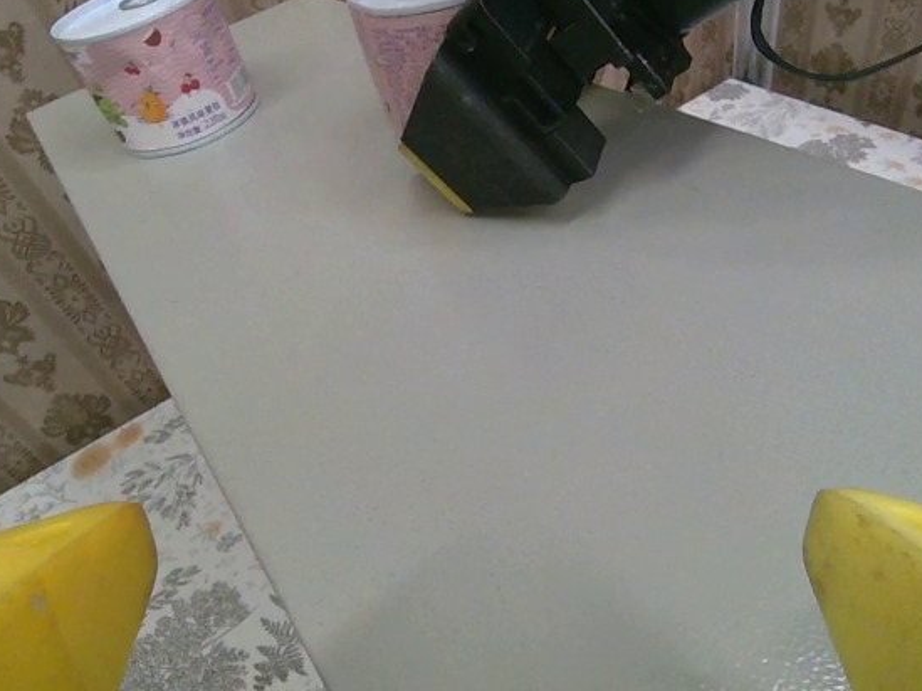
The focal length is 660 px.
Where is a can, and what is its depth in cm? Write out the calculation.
Location: (151, 51)
Edge pixels: (93, 98), (229, 31)
Size in the image = sqrt((229 - 93)^2 + (98 - 31)^2) = 152 px
True size ≈ 7.1 cm
Depth = focal length * true size / size in the image = 660 * 7.1 / 152 = 30.8 cm
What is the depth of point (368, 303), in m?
0.211
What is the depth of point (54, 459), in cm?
68.7
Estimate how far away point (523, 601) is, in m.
0.132
